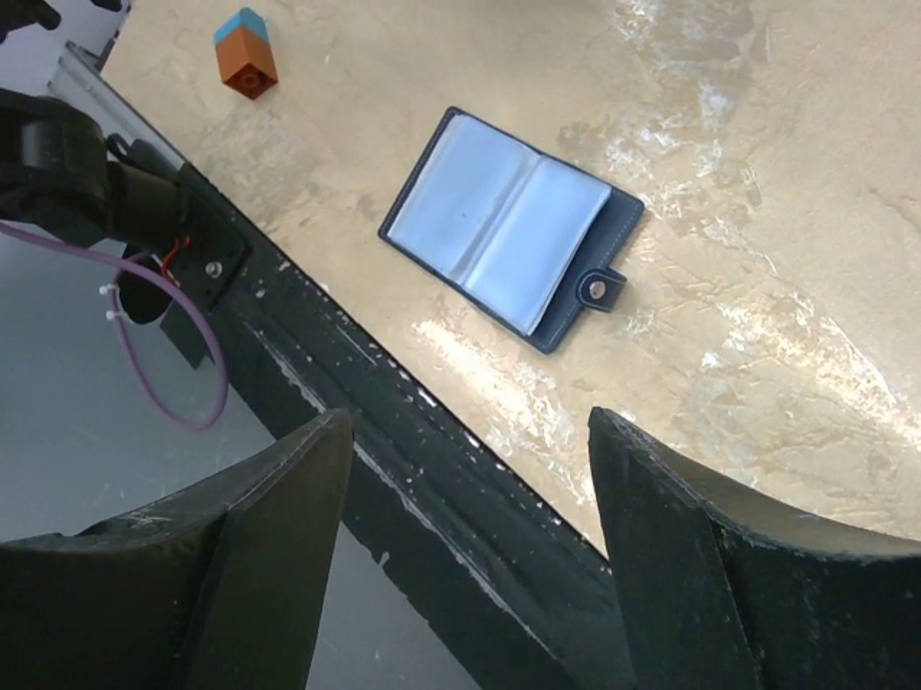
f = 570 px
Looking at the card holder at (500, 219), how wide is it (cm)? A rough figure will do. 10 cm.
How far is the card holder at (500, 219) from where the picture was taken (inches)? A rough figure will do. 14 in.
